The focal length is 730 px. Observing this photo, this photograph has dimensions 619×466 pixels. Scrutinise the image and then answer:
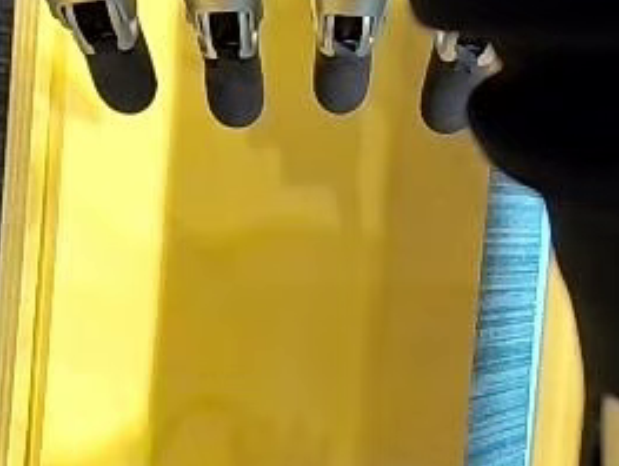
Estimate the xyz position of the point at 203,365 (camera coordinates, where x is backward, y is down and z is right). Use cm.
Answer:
(-51.2, 9.4, -7.5)

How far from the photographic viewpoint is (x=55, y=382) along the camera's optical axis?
0.430 m

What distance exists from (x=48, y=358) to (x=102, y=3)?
33.4cm

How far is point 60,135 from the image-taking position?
44.7cm

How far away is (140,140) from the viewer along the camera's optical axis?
486 millimetres

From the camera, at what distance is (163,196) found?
1.623 feet

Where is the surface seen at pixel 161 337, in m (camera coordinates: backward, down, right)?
(-0.485, 0.070, -0.099)

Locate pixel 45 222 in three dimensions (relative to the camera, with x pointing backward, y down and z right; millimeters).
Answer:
(-436, -6, -158)

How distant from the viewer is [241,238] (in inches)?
21.36

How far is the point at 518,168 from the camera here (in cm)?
6.4

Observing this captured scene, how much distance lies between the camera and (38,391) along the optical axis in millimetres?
422

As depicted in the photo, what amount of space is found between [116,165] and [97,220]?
0.126ft

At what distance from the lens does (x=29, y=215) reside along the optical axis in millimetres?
434

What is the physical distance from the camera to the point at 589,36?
0.054 meters

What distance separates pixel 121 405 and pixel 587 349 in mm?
430
